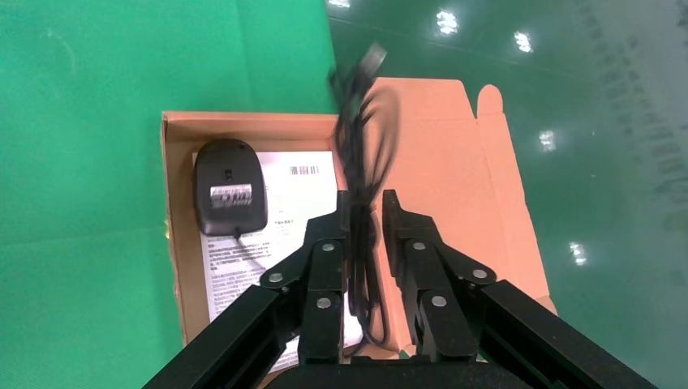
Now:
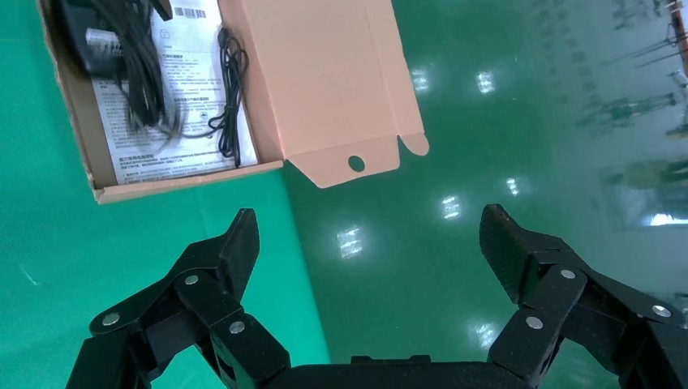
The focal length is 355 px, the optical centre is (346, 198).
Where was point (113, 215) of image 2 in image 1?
out of view
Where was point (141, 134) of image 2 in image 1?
hidden
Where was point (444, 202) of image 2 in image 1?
hidden
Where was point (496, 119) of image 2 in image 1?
[605, 239]
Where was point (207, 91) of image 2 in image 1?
hidden
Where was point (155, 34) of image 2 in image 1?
[269, 199]
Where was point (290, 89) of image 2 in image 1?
hidden
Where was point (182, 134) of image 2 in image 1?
hidden
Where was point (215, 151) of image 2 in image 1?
hidden
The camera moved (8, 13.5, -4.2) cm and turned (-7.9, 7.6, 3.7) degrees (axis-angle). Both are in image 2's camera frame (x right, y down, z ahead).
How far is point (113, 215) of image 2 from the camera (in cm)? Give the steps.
Match in image 1: out of view, so can't triangulate
Depth ≈ 32.9 cm
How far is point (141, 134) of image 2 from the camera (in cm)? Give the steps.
Match in image 1: hidden, so can't triangulate
Depth ≈ 35.0 cm
